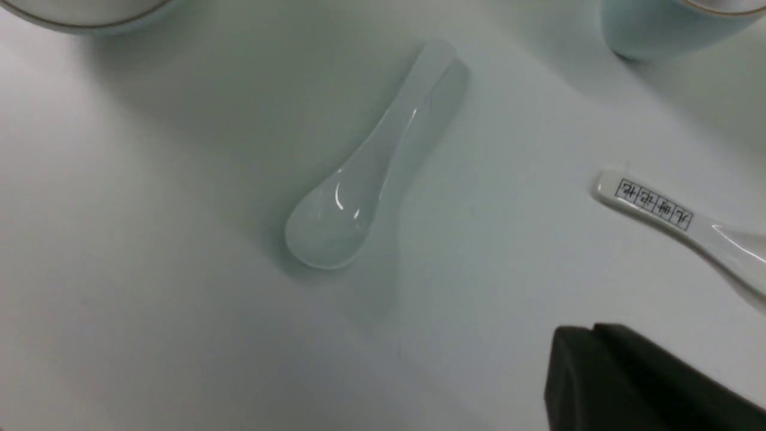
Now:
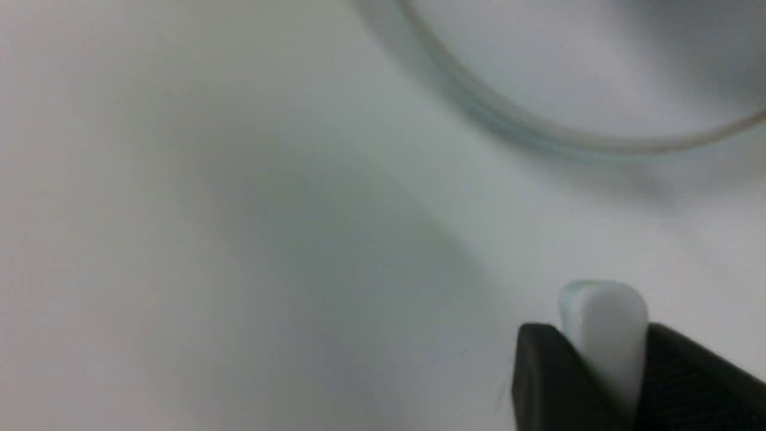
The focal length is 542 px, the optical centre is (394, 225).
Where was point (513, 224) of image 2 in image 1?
[426, 17]
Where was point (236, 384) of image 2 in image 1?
[254, 128]
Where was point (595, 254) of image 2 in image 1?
[477, 33]
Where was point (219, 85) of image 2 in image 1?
out of view
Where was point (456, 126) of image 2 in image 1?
out of view
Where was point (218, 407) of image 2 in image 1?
[241, 145]
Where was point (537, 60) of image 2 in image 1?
out of view
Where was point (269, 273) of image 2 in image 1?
[278, 53]
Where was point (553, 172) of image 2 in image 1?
out of view
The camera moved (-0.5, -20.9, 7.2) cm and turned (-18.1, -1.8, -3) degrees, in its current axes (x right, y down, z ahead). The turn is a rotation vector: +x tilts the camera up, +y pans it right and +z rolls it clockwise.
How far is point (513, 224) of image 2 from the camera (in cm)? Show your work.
In image 1: (426, 17)
Lens distortion: small
With the camera's turn undone = (426, 17) rotated by (18.1, 1.8, 3) degrees = (470, -213)
Parallax in y = -213 − 224 = -437 px
Pixels from centre = -213 − 225 = -438 px
Depth = (focal length × move down − pixels from centre × move ahead) ÷ parallax = (542 × (-20.9) − (-438) × 7.2) ÷ (-437) = (-11327.8 − (-3153.6)) ÷ (-437) = -8174.2 ÷ (-437) = 18.7 cm
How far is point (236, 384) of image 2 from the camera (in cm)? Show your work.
In image 1: (254, 128)
Lens distortion: small
With the camera's turn undone = (254, 128) rotated by (18.1, 1.8, 3) degrees = (267, -72)
Parallax in y = -72 − 384 = -456 px
Pixels from centre = -72 − 225 = -297 px
Depth = (focal length × move down − pixels from centre × move ahead) ÷ parallax = (542 × (-20.9) − (-297) × 7.2) ÷ (-456) = (-11327.8 − (-2138.4)) ÷ (-456) = -9189.4 ÷ (-456) = 20.2 cm
